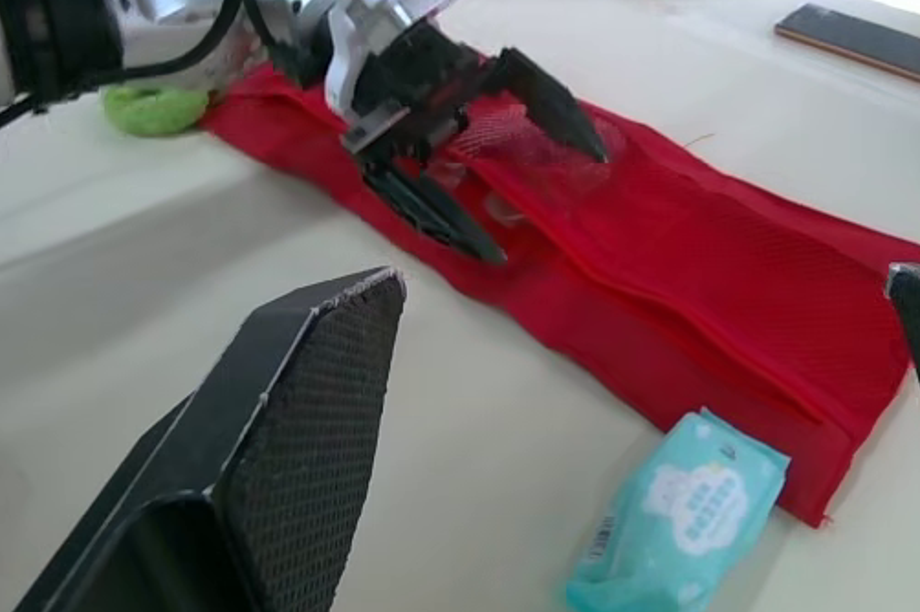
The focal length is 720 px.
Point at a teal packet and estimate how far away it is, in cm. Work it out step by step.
Position in the image: (690, 512)
Edges: (617, 496), (724, 575)
Size in pixels = √((724 − 617)² + (575 − 496)²) = 133 px
Actual size ≈ 4.4 cm
Distance = focal length × actual size ÷ size in pixels = 720 × 4.4 ÷ 133 = 23.8 cm
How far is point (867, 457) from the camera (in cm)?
28.4
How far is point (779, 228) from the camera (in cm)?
38.2
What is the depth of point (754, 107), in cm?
50.4
